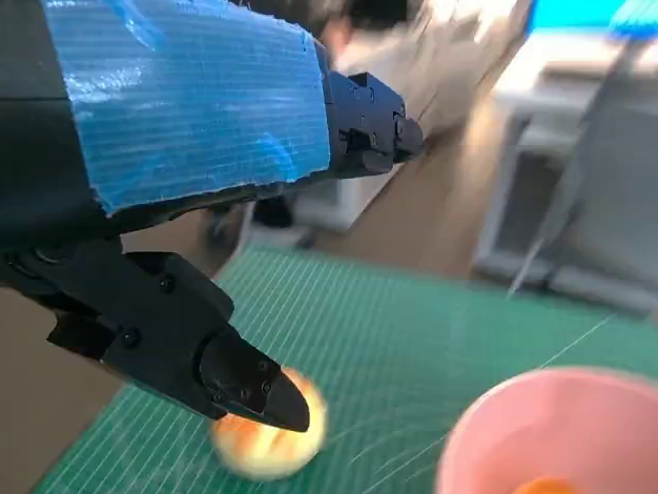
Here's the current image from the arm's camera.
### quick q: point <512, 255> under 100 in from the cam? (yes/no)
Yes.

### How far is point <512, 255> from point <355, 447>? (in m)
1.143

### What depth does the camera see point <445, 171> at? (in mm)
2080

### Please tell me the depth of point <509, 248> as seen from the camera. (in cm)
129.0

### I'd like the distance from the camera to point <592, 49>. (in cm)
104.2

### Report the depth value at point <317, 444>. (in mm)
270

